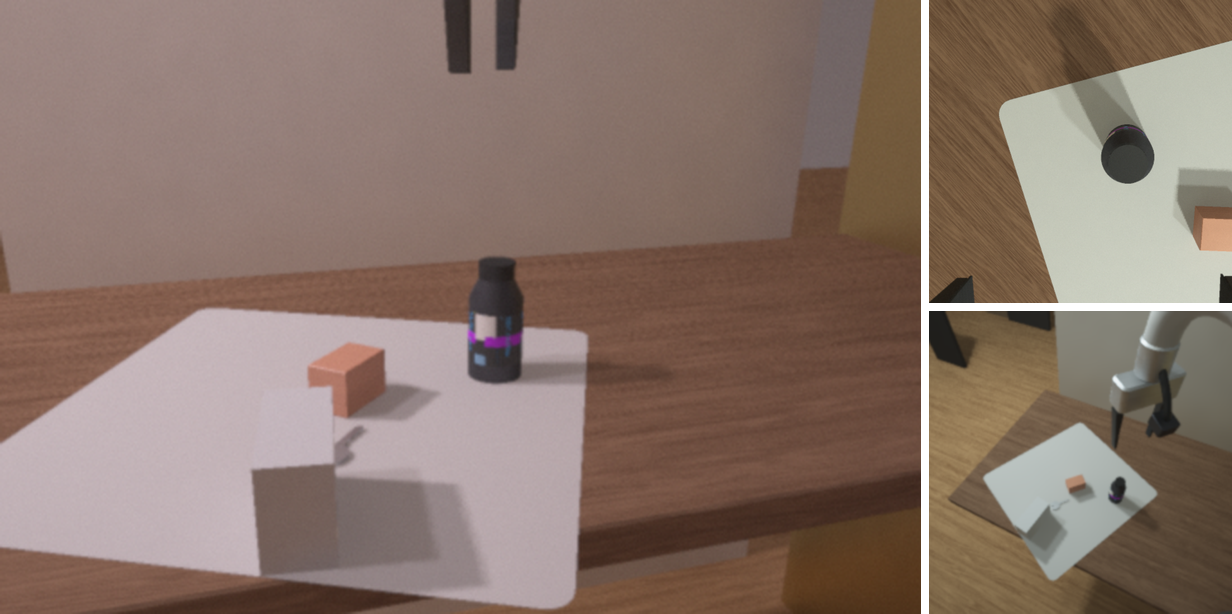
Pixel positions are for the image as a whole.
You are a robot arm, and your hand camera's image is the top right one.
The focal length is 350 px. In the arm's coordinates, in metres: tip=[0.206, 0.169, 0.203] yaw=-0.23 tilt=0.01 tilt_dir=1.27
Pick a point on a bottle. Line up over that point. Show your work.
Bottle: pixel (1127, 155)
Spot straight below the gripper: (1115, 164)
Error right in the picture ≈ 0.012 m
Error up in the picture ≈ 0.025 m
Picture right, in the arm's axes = (cos(yaw), sin(yaw)) = (cos(-0.23), sin(-0.23)) = (0.974, -0.228)
Picture up, in the arm's axes = (-sin(yaw), cos(yaw)) = (0.228, 0.974)
Move = error right * picture right + error up * picture up = 0.012 * (0.974, -0.228) + 0.025 * (0.228, 0.974) = (0.017, 0.022) m
Goal = tip + move = (0.206, 0.169) + (0.017, 0.022) = (0.223, 0.191) m
Length of the move = sqrt(0.017^2 + 0.022^2) = 0.028 m
Lined up before moving (within 0.02 m)? 0.028 >= 0.02, so no
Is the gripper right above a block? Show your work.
Block: pixel (1224, 229)
Spot straight below the gripper: (1115, 164)
Error right in the picture ≈ 0.105 m
Error up in the picture ≈ -0.058 m
Picture right, in the arm's axes = (cos(yaw), sin(yaw)) = (cos(-0.23), sin(-0.23)) = (0.974, -0.228)
Picture up, in the arm's axes = (-sin(yaw), cos(yaw)) = (0.228, 0.974)
Move = error right * picture right + error up * picture up = 0.105 * (0.974, -0.228) + (-0.058) * (0.228, 0.974) = (0.089, -0.080) m
Goal = tip + move = (0.206, 0.169) + (0.089, -0.080) = (0.295, 0.089) m
Length of the move = sqrt(0.089^2 + (-0.080)^2) = 0.120 m
Lined up (within 0.02 m)? 0.120 >= 0.02, so no
